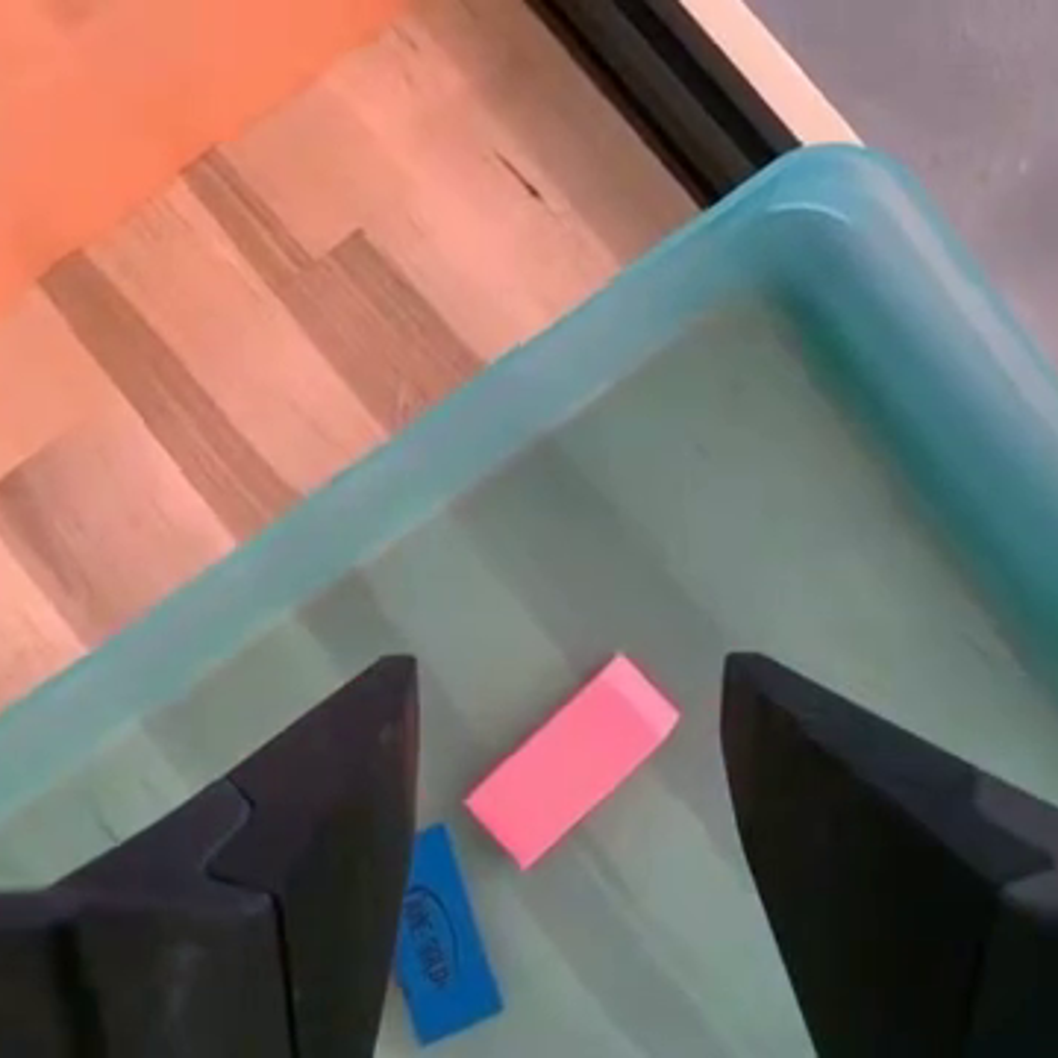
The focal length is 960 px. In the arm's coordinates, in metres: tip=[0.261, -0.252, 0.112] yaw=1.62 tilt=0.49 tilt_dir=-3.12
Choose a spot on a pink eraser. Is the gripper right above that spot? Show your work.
Pink eraser: pixel (601, 736)
Where the gripper would land: (529, 675)
Offset right in the picture ≈ 0.016 m
Offset up in the picture ≈ -0.015 m
Picture right, in the arm's axes = (cos(yaw), sin(yaw)) = (cos(1.62), sin(1.62)) = (-0.049, 0.999)
Picture up, in the arm's axes = (-sin(yaw), cos(yaw)) = (-0.999, -0.049)
Move = offset right × picture right + offset up × picture up = 0.016 × (-0.049, 0.999) + (-0.015) × (-0.999, -0.049) = (0.014, 0.017) m
New position = tip + move = (0.261, -0.252) + (0.014, 0.017) = (0.275, -0.235) m
Distance to move = √(0.014² + 0.017²) = 0.022 m
Lined up (within 0.02 m)? 0.022 ≥ 0.02, so no
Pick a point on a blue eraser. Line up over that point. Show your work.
Blue eraser: pixel (445, 974)
Where the gripper would land: (529, 675)
Offset right in the picture ≈ -0.019 m
Offset up in the picture ≈ -0.066 m
Picture right, in the arm's axes = (cos(yaw), sin(yaw)) = (cos(1.62), sin(1.62)) = (-0.049, 0.999)
Picture up, in the arm's axes = (-sin(yaw), cos(yaw)) = (-0.999, -0.049)
Move = offset right × picture right + offset up × picture up = -0.019 × (-0.049, 0.999) + (-0.066) × (-0.999, -0.049) = (0.067, -0.016) m
New position = tip + move = (0.261, -0.252) + (0.067, -0.016) = (0.328, -0.268) m
Distance to move = √(0.067² + (-0.016)²) = 0.069 m
Lined up to begin with (within 0.02 m)? 0.069 ≥ 0.02, so no
